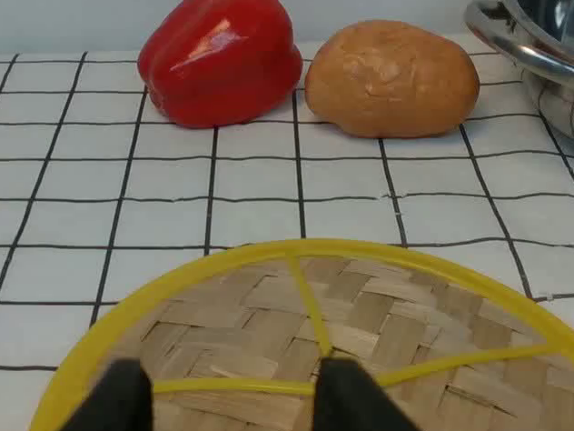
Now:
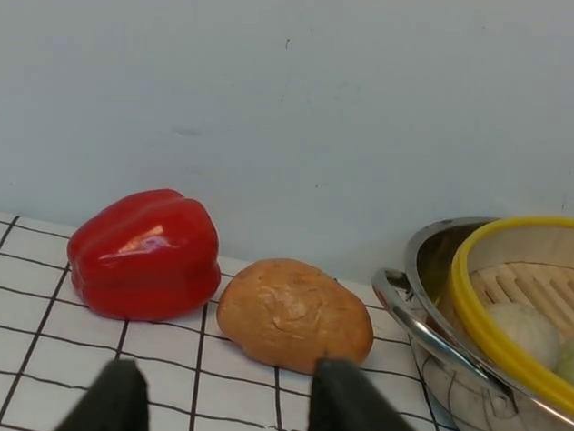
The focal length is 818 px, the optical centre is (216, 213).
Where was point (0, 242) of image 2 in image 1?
[74, 80]
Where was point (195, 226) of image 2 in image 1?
[262, 11]
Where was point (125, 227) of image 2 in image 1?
[190, 30]
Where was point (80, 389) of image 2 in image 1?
[183, 201]
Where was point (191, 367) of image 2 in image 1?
[290, 158]
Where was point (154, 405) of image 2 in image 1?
[260, 201]
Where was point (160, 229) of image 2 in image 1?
[226, 23]
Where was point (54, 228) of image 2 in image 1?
[126, 55]
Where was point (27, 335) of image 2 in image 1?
[120, 162]
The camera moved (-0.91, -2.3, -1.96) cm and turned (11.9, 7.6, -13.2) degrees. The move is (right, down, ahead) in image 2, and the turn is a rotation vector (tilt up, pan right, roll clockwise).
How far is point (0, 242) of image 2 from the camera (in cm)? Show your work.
Same point in image 1: (74, 80)
Lens distortion: small
Corrected for the turn = (74, 80) rotated by (-11.9, -7.6, 13.2) degrees = (-22, 207)
Disparity in y = 207 - 242 = -35 px
Pixels from centre = 207 - 213 = -6 px
Depth = (focal length × move down - pixels from centre × move ahead) / disparity = (818 × (-2.3) - (-6) × (-1.96)) / (-35) = (-1881.4 - 11.76) / (-35) = -1893.16 / (-35) = 54.1 cm
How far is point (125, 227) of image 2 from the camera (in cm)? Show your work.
Same point in image 1: (190, 30)
Lens distortion: small
Corrected for the turn = (190, 30) rotated by (-11.9, -7.6, 13.2) degrees = (106, 187)
Disparity in y = 187 - 227 = -40 px
Pixels from centre = 187 - 213 = -26 px
Depth = (focal length × move down - pixels from centre × move ahead) / disparity = (818 × (-2.3) - (-26) × (-1.96)) / (-40) = (-1881.4 - 50.96) / (-40) = -1932.36 / (-40) = 48.3 cm
